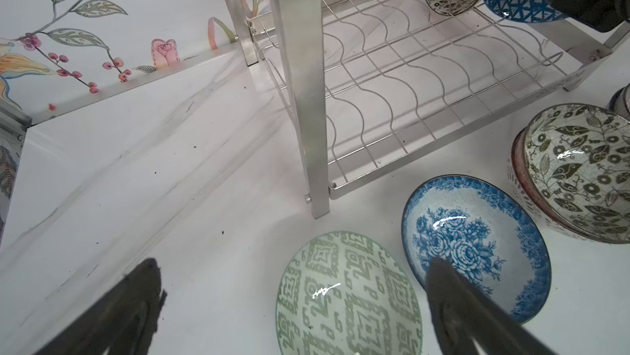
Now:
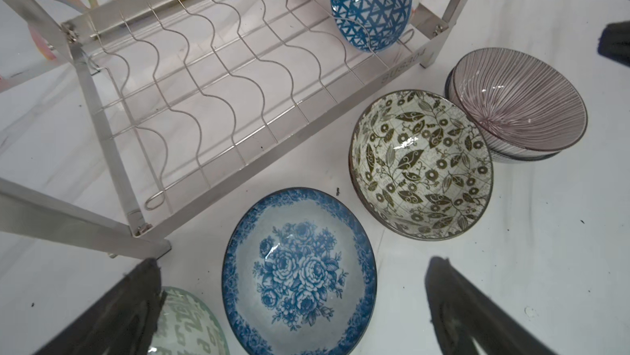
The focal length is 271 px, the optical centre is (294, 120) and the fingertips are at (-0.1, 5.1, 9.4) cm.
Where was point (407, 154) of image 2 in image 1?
[563, 166]
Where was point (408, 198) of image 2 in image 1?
[565, 206]
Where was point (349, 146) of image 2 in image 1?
[512, 146]
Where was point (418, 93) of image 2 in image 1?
[589, 108]
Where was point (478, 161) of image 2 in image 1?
out of view
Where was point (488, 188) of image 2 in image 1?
out of view
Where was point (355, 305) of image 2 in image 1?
[523, 285]
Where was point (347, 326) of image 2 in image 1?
[516, 301]
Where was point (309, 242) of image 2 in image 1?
[460, 228]
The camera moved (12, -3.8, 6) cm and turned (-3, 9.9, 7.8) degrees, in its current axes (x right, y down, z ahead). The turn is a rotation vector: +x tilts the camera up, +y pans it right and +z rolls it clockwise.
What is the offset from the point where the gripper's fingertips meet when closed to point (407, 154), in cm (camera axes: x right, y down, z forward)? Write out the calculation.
Match in image 1: (563, 166)
Lens distortion: small
Corrected for the turn = (563, 166) rotated by (3, -9.9, -7.8) degrees = (484, 117)
Parallax in x = 484 − 407 = 77 px
Pixels from centre = 484 − 294 = 190 px
Depth = (focal length × move right − pixels from centre × move ahead) / parallax = (271 × 12 − 190 × 6) / 77 = (3252 − 1140) / 77 = 2112 / 77 = 27.4 cm
Right of the camera ≈ 11.5 cm
Down from the camera ≈ 3.3 cm
From the fingertips = (right, down, depth) − fingertips = (11.5, 3.3, 27.4) − (-0.1, 5.1, 9.4) = (11.6, -1.8, 18.0) cm
Would the fingertips close on that exact spot? no
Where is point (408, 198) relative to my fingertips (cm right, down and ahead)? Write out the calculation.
Match in image 1: (565, 206)
Lens distortion: small
Corrected for the turn = (565, 206) rotated by (3, -9.9, -7.8) degrees = (489, 151)
Parallax in x = 489 − 408 = 81 px
Pixels from centre = 489 − 294 = 195 px
Depth = (focal length × move right − pixels from centre × move ahead) / parallax = (271 × 12 − 195 × 6) / 81 = (3252 − 1170) / 81 = 2082 / 81 = 25.7 cm
Right of the camera ≈ 10.9 cm
Down from the camera ≈ 7.0 cm
From the fingertips = (right, down, depth) − fingertips = (10.9, 7.0, 25.7) − (-0.1, 5.1, 9.4) = (11.0, 1.9, 16.3) cm
Would the fingertips close on that exact spot? no
